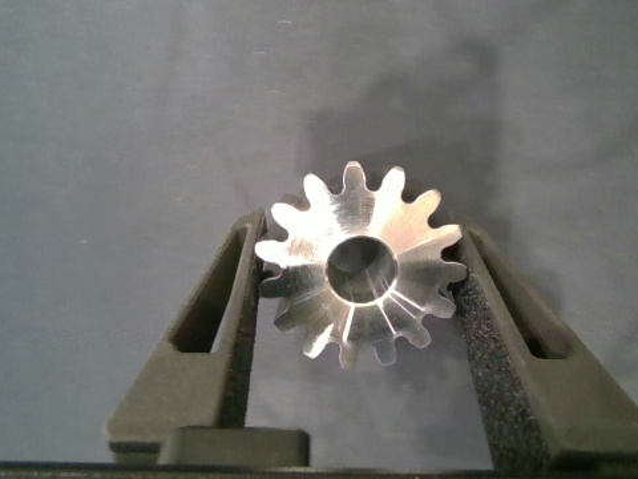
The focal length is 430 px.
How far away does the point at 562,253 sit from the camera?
143 mm

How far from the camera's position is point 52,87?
154 millimetres

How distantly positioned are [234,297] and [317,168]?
0.238 ft

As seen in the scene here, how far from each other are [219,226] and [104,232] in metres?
0.048

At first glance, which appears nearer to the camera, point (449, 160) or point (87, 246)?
point (449, 160)

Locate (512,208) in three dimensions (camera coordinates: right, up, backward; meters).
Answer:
(0.064, 0.010, -0.142)

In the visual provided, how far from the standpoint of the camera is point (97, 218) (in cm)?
16.5

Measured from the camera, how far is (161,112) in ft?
0.495

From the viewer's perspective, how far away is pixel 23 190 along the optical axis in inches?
6.58

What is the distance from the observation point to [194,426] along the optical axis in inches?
2.48

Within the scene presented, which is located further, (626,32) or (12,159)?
(12,159)

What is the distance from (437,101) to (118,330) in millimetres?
151

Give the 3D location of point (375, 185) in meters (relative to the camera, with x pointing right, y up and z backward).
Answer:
(0.019, 0.018, -0.146)

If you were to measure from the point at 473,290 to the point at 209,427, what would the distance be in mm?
63

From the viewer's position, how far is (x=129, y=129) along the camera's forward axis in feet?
0.507

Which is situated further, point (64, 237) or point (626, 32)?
point (64, 237)

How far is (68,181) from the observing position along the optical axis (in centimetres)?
16.3
